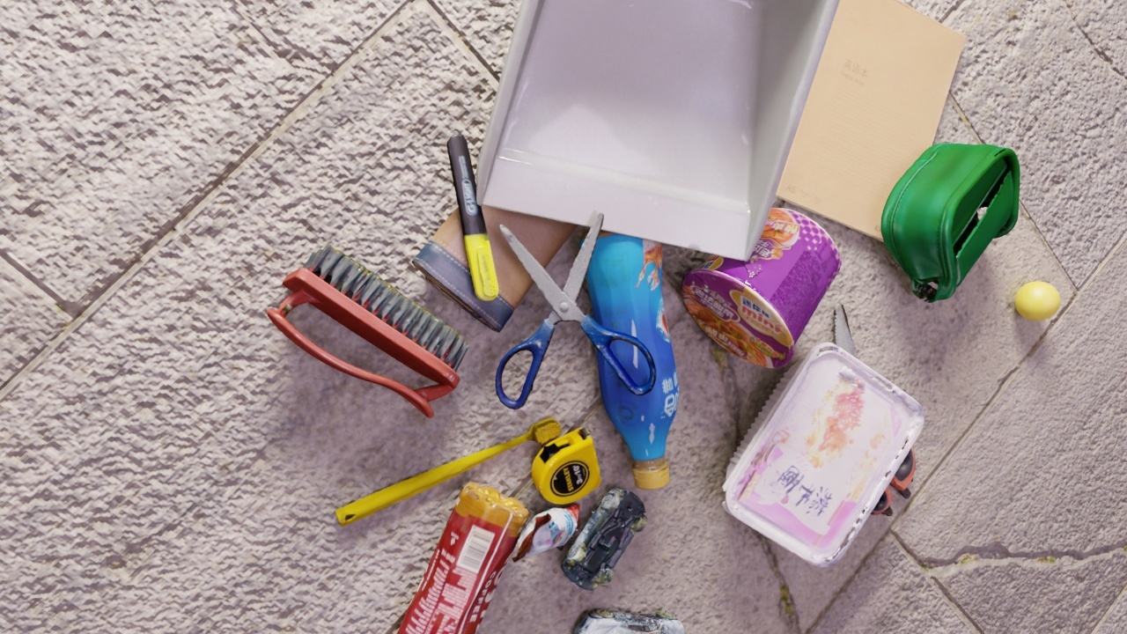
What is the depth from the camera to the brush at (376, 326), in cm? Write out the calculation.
Edges: (287, 276), (453, 389)
Physical size across the view ≈ 14.7 cm
Apparent size = √((453 - 287)² + (389 - 276)²) = 201 px
Focal length ≈ 810 px
Depth = focal length · physical size / apparent size = 810 · 14.7 / 201 = 59.2 cm
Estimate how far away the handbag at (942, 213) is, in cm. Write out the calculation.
Edges: (947, 143), (947, 298)
Physical size across the view ≈ 14.4 cm
Apparent size = 298 - 143 = 155 px
Depth = focal length · physical size / apparent size = 810 · 14.4 / 155 = 75.3 cm
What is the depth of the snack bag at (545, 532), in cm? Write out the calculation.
Edges: (511, 560), (579, 505)
Physical size across the view ≈ 6.9 cm
Apparent size = √((579 - 511)² + (560 - 505)²) = 87 px
Depth = focal length · physical size / apparent size = 810 · 6.9 / 87 = 64.2 cm
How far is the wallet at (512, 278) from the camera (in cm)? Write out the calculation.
Edges: (570, 223), (493, 330)
Physical size across the view ≈ 10.3 cm
Apparent size = √((570 - 493)² + (330 - 223)²) = 132 px
Depth = focal length · physical size / apparent size = 810 · 10.3 / 132 = 63.2 cm
